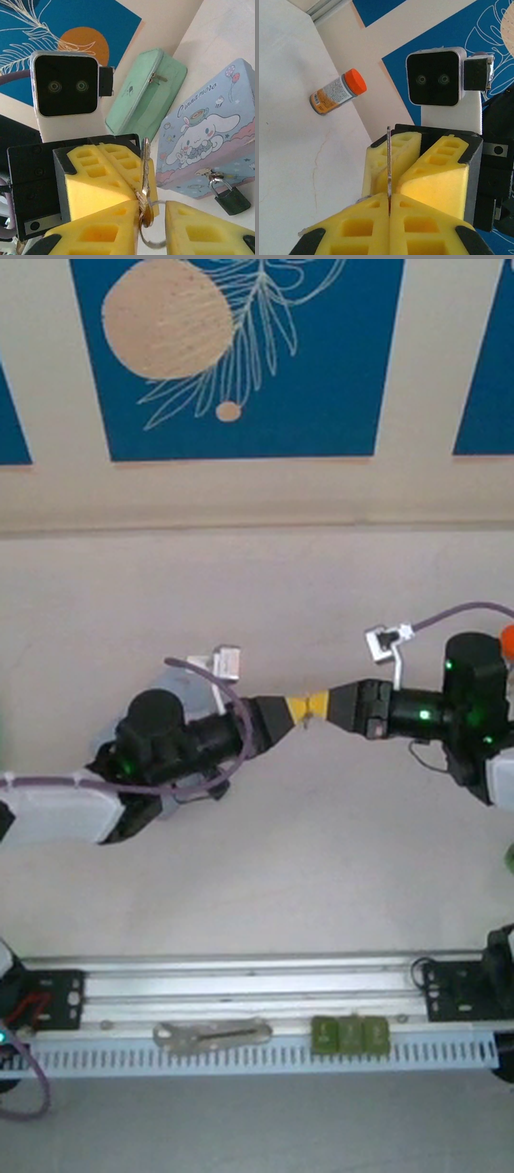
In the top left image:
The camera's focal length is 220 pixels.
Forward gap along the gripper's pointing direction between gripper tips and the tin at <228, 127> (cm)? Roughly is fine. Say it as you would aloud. Fifteen centimetres.
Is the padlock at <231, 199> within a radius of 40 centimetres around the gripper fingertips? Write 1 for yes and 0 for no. 1
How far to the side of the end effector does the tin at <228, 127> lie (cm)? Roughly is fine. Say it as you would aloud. Right nine centimetres.
